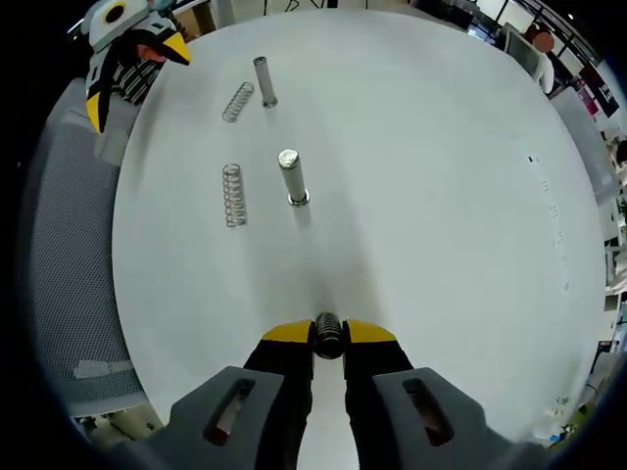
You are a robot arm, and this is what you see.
Ranking the point at 229,268 and the point at 218,92 by distance from the camera, which comes out farther?
a. the point at 229,268
b. the point at 218,92
b.
Ranking the point at 302,227 and the point at 362,107 by distance from the camera, which comes out farther?
a. the point at 302,227
b. the point at 362,107
b.
Estimate the true distance between the point at 218,92 and the point at 245,278.
a. 0.808 m
b. 0.226 m
c. 0.427 m
d. 1.530 m
b.
The point at 261,289 is how far from the camera?
a. 0.143 m
b. 0.083 m
c. 0.247 m
a.
Quick one: depth of the point at 245,278?
a. 0.144 m
b. 0.268 m
c. 0.499 m
d. 0.078 m
a.
In this picture, how far from the camera is the point at 197,229?
a. 0.104 m
b. 0.224 m
c. 0.153 m
d. 0.071 m
c.
